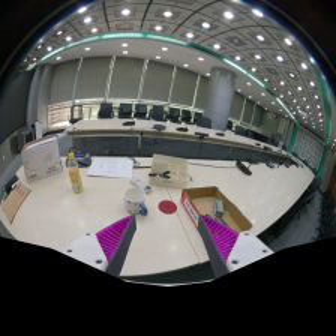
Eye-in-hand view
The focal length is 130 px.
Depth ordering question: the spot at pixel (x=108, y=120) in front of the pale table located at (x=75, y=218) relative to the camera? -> no
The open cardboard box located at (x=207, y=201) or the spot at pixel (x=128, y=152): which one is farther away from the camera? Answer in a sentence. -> Between the open cardboard box located at (x=207, y=201) and the spot at pixel (x=128, y=152), the greater distance from the camera belongs to the spot at pixel (x=128, y=152).
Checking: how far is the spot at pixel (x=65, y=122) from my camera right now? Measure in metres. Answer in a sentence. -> The camera sees the spot at pixel (x=65, y=122) at a depth of 3.76 m.
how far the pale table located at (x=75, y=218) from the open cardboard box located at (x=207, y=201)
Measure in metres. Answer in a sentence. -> The distance from the pale table located at (x=75, y=218) to the open cardboard box located at (x=207, y=201) is 0.67 m.
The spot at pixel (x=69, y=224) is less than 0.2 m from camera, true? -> no
